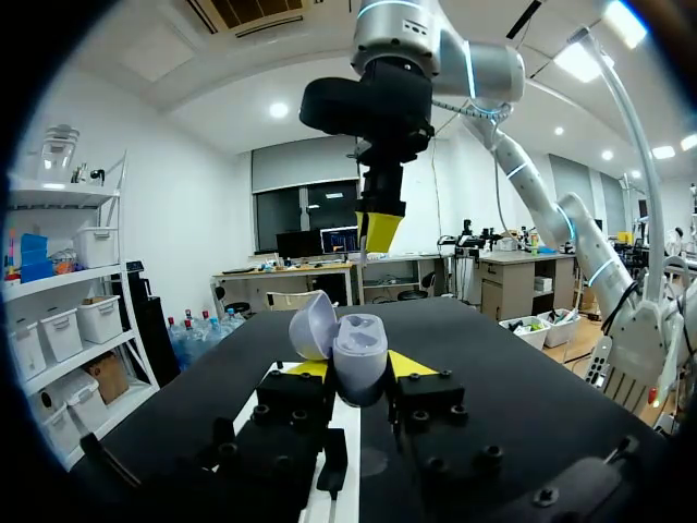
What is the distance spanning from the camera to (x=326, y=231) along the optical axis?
2623 millimetres

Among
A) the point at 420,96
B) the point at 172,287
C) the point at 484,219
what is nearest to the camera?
the point at 420,96

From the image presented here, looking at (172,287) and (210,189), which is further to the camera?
(210,189)

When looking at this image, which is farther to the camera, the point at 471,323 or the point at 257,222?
the point at 257,222

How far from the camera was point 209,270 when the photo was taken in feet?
7.55

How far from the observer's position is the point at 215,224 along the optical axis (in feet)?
8.08

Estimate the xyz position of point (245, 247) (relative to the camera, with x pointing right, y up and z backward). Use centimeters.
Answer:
(-163.5, 26.5, -302.0)

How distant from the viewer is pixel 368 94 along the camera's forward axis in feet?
0.48

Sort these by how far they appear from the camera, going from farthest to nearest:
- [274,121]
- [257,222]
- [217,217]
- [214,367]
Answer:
[257,222] → [217,217] → [274,121] → [214,367]

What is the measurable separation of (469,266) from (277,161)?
2930 millimetres

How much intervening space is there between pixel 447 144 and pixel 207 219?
337.6 cm

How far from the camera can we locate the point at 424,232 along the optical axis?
286.4 centimetres

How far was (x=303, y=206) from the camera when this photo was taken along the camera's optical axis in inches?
122.60

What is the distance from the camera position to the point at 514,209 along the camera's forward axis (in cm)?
267.1

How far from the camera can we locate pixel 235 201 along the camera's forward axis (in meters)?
2.95

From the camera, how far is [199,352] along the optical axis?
1.35 metres

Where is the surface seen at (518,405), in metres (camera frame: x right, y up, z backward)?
(0.201, -0.176, -0.196)

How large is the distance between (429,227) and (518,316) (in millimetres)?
1656

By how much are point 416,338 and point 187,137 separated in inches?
116.47

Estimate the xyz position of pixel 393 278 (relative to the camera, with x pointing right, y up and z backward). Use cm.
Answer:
(40.7, -14.2, -267.5)

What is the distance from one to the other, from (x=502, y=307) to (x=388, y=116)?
185.8 cm

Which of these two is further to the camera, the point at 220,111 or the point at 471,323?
the point at 220,111

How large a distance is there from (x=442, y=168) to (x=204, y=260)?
3290 mm
